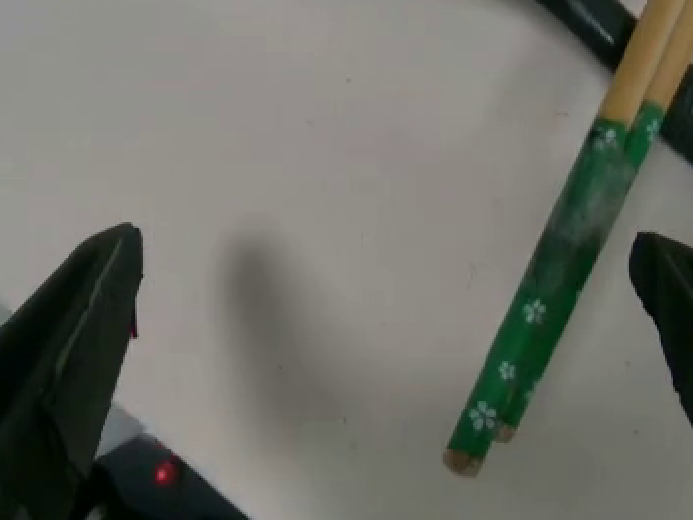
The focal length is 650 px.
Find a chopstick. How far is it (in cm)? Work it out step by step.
Location: (598, 179)
Opposite edges: (571, 174), (625, 199)
Span in the image = sqrt((625 - 571)^2 + (199 - 174)^2) = 60 px
Real span ≈ 1.2 cm
Distance = focal length * real span / span in the image = 650 * 1.2 / 60 = 13.0 cm
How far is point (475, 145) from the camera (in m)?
0.170
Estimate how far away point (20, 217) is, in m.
0.181
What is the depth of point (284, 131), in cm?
18.0
